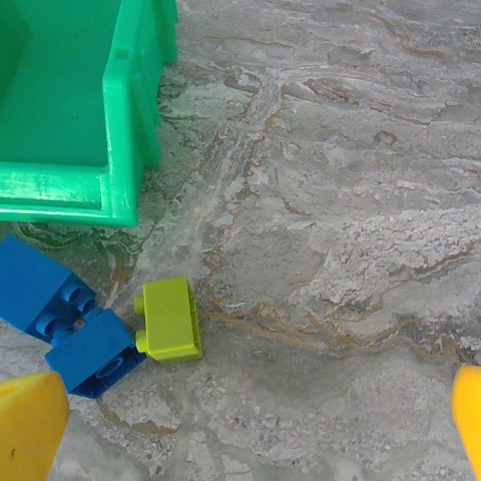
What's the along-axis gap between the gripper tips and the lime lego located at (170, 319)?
Moving straight along its axis, the tool tip reaches the level of the lime lego located at (170, 319) after 66 mm.
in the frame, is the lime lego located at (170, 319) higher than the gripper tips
Yes.
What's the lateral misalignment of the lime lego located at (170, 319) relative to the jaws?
The left/right gap between the gripper fingers and the lime lego located at (170, 319) measures 37 mm left.
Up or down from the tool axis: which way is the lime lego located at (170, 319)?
In the gripper frame, pointing straight at the lime lego located at (170, 319) requires the gripper to move down.
